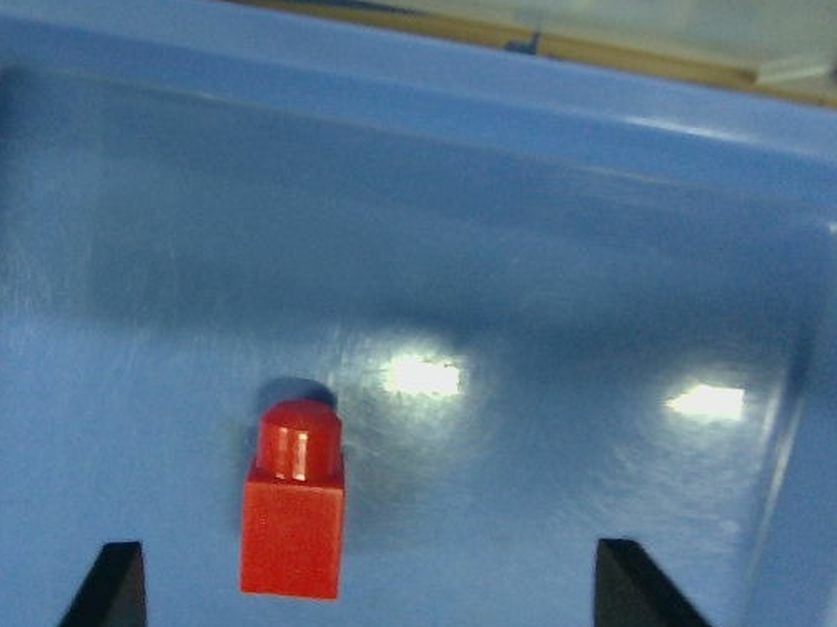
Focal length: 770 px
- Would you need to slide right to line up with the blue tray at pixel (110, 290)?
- No
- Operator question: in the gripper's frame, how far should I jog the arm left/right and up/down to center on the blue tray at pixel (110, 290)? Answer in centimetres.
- Left 8.1 centimetres and up 4.3 centimetres
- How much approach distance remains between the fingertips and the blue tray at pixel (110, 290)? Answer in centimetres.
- Roughly 10.4 centimetres
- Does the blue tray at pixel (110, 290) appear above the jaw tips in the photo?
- Yes
